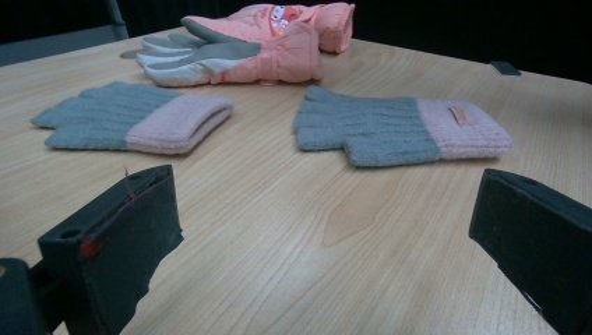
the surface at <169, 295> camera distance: 0.137 m
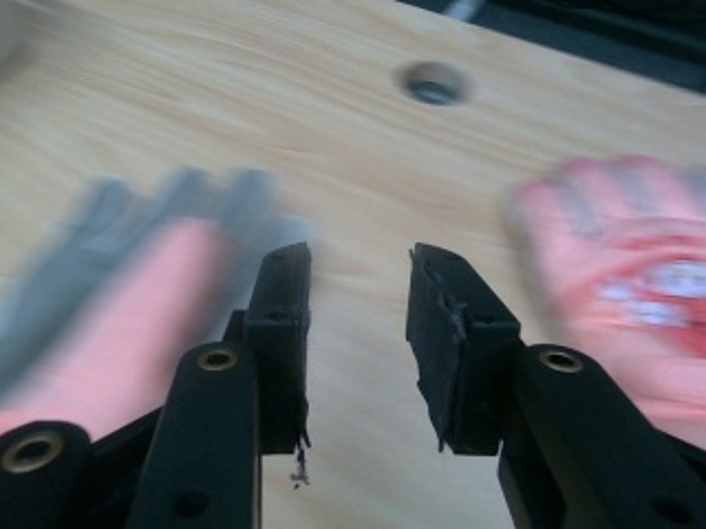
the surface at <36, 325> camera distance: 0.186 m
